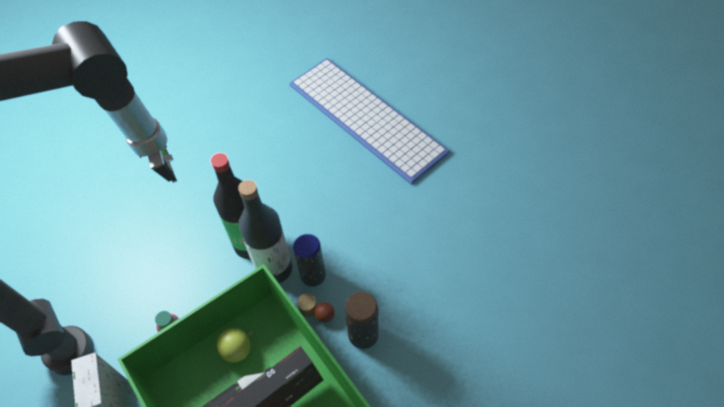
* **closer one (the can at column 309, row 259, the keyboard at column 370, row 120):** the can
* **depth at the cylinder at column 307, row 304:** 46.4 inches
* **which nearer pixel column 234, row 389 or pixel column 7, row 238:** pixel column 234, row 389
* **measured depth of pixel column 668, row 68:** 60.7 inches
* **viewer distance to pixel column 234, row 386:** 42.4 inches
* **line length the keyboard at column 370, row 120 to the cylinder at column 307, row 304:** 19.7 inches
